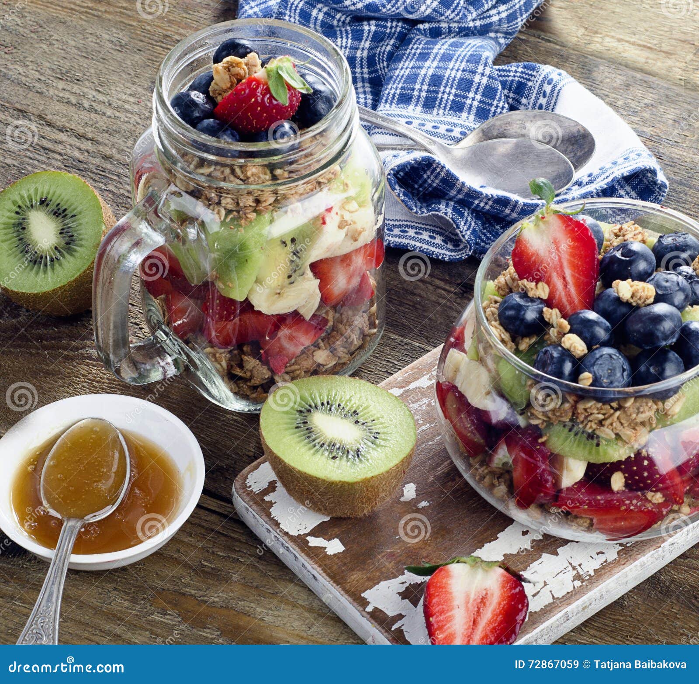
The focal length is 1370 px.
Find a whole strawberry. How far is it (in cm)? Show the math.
Position in the image: (264, 98)
Edges: (219, 120), (300, 76)
Span in pixels = √((300 - 219)² + (120 - 76)²) = 92 px
True span ≈ 2.9 cm
Depth = focal length · true span / span in pixels = 1370 · 2.9 / 92 = 43.2 cm
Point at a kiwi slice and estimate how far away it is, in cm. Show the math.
Position in the image: (337, 442)
Edges: (261, 411), (405, 470)
Span in pixels = √((405 - 261)² + (470 - 411)²) = 156 px
True span ≈ 5.2 cm
Depth = focal length · true span / span in pixels = 1370 · 5.2 / 156 = 45.7 cm
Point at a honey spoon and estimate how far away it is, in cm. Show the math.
Position in the image: (75, 512)
Edges: (36, 644), (103, 420)
Span in pixels = √((103 - 36)² + (644 - 420)²) = 234 px
True span ≈ 7.8 cm
Depth = focal length · true span / span in pixels = 1370 · 7.8 / 234 = 45.7 cm
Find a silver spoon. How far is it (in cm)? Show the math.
Position in the image: (61, 558)
Edges: (36, 644), (107, 422)
Span in pixels = √((107 - 36)² + (644 - 422)²) = 233 px
True span ≈ 7.3 cm
Depth = focal length · true span / span in pixels = 1370 · 7.3 / 233 = 42.9 cm
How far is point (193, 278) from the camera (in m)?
0.46
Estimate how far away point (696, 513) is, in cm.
44.1
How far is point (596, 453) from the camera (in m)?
0.41
